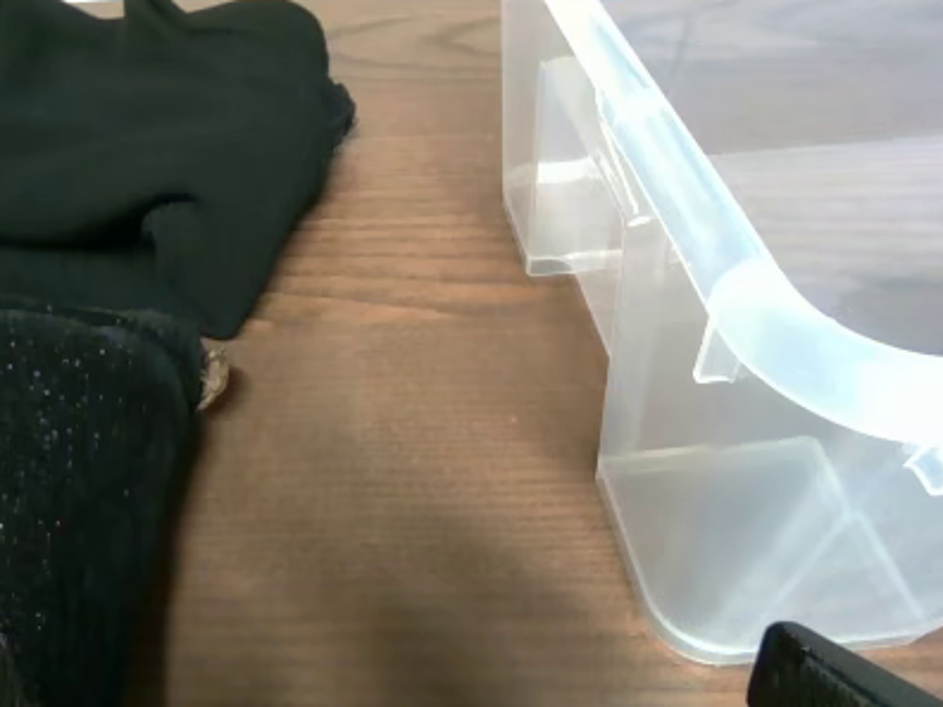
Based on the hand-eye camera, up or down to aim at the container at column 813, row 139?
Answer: Up
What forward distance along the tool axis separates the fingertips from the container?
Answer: Roughly 32.2 cm
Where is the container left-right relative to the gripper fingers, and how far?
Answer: 21.9 cm to the right
